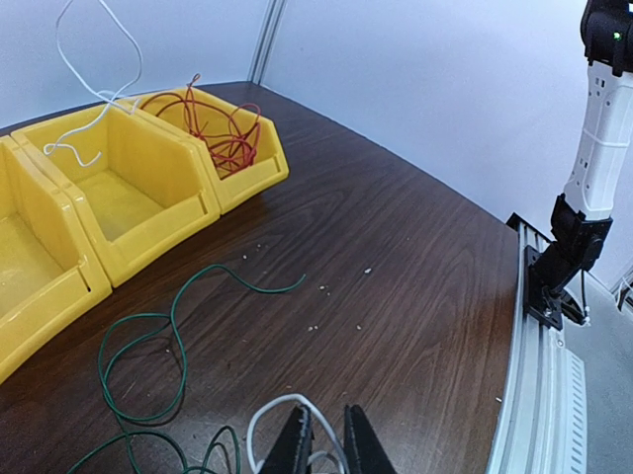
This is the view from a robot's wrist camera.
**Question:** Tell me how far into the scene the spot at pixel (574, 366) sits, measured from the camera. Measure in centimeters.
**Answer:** 32.3 cm.

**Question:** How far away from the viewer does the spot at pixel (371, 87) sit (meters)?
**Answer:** 0.663 m.

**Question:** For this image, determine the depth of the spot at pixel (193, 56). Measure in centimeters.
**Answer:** 59.1 cm.

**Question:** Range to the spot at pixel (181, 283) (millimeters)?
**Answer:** 251 mm.

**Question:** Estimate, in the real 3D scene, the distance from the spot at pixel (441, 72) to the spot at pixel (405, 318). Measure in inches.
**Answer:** 20.6 in.

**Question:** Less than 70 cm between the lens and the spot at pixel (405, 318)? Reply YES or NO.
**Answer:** YES.

